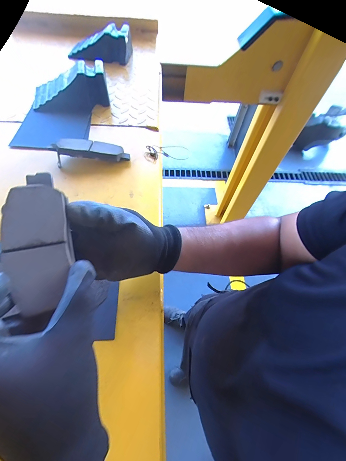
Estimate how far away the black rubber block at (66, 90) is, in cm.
49.5
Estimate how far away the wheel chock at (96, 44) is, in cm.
61.5
